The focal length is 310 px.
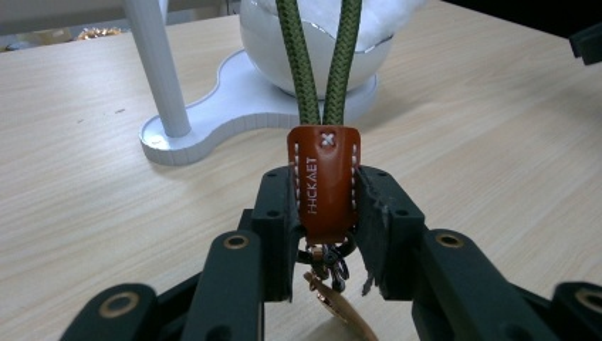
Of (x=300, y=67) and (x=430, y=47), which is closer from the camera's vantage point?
(x=300, y=67)

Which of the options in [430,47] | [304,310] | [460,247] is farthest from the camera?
[430,47]

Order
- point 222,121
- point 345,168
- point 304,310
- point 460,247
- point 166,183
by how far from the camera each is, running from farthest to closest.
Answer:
1. point 222,121
2. point 166,183
3. point 304,310
4. point 345,168
5. point 460,247

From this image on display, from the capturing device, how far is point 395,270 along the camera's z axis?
0.076 metres

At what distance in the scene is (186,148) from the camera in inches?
9.09

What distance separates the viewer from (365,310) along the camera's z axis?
0.162 metres

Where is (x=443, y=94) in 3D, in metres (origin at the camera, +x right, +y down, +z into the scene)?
(0.156, -0.083, 0.335)

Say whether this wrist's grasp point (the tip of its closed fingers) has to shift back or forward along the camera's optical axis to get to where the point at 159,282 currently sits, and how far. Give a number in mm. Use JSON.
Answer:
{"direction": "forward", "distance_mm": 54}

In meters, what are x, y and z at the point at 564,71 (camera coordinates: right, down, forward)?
(0.340, -0.128, 0.395)

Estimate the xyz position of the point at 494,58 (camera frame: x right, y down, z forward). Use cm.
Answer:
(26.2, -15.1, 41.4)

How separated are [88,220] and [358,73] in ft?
0.722

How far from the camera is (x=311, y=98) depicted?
9.0 cm

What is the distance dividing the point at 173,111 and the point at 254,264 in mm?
197

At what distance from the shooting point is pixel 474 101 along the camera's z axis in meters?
0.329

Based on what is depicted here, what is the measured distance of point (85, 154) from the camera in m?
0.239

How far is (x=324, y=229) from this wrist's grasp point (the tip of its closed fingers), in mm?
25

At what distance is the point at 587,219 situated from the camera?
217 millimetres

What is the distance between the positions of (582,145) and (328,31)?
0.256m

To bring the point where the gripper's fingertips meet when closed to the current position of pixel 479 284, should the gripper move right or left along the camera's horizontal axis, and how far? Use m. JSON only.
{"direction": "right", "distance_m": 0.023}

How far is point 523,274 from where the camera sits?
0.600 feet

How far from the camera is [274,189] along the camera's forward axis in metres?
0.084

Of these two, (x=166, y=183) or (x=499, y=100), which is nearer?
(x=166, y=183)

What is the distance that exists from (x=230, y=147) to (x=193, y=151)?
0.101ft

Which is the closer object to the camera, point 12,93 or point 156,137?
point 156,137

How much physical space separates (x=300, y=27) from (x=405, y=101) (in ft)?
0.840

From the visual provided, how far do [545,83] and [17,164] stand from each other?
0.535m

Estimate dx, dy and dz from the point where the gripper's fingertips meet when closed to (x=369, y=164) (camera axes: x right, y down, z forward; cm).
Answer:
(4.6, -1.3, 13.4)
